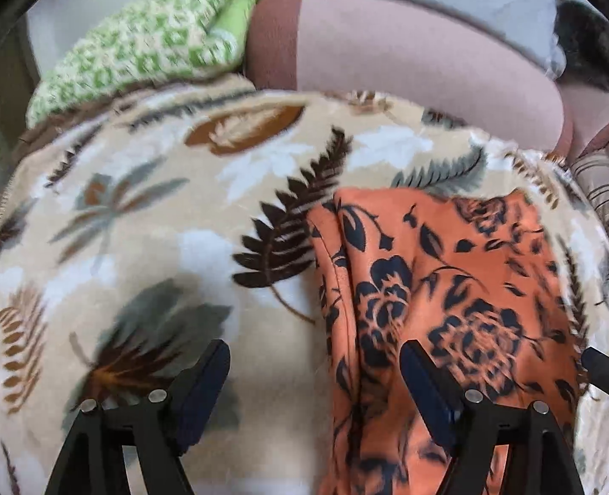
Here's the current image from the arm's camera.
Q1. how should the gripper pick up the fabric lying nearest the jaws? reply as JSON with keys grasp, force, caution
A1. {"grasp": "pinch a raised fold or an edge", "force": "light", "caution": "don't catch the blanket underneath"}

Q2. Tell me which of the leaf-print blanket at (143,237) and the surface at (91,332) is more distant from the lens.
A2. the leaf-print blanket at (143,237)

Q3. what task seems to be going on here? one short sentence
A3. It looks like a cloth on a bed or couch is about to be picked up or folded.

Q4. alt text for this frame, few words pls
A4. Gripper jaws over orange floral cloth on leaf-print blanket

